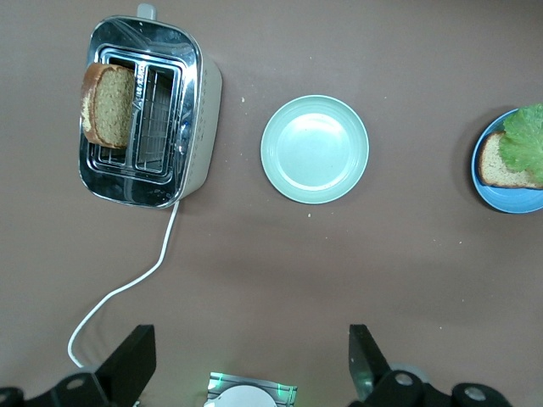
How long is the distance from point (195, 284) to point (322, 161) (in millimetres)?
359

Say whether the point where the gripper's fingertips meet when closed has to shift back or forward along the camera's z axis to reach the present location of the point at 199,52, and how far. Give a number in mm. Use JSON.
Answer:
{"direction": "forward", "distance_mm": 262}

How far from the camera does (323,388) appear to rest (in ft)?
2.392

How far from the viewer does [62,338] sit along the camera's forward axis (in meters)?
0.709

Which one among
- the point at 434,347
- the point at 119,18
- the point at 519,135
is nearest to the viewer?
the point at 119,18

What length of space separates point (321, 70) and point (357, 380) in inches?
22.21

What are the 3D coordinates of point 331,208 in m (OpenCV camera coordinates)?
(0.112, 0.002, 0.646)

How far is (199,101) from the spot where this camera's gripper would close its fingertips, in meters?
0.361

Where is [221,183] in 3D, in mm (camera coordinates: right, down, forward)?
(-102, -46, 638)

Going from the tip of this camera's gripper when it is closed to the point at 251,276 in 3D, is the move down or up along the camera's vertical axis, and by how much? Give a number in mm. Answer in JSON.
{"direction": "down", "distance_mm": 81}

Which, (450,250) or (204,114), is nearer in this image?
(204,114)

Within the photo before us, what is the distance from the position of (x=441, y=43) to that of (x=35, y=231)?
86.0 centimetres

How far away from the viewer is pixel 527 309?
0.687 metres

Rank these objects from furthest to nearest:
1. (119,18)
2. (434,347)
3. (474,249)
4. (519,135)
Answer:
(434,347) > (474,249) > (519,135) > (119,18)

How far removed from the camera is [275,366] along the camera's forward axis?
0.719m

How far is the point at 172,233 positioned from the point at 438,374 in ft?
2.136

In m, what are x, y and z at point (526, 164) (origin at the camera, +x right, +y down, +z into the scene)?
(0.458, -0.078, 0.591)

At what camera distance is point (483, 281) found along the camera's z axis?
675mm

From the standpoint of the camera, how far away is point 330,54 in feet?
1.936

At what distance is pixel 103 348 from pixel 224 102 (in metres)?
0.589

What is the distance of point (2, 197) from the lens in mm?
647

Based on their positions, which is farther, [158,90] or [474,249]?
[474,249]

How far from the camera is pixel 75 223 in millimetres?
657

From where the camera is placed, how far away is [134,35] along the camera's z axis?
1.368ft

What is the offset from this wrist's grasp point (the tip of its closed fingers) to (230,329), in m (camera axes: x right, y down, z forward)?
(-0.084, 0.199, 0.537)

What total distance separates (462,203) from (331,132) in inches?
11.69

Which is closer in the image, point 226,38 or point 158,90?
point 158,90
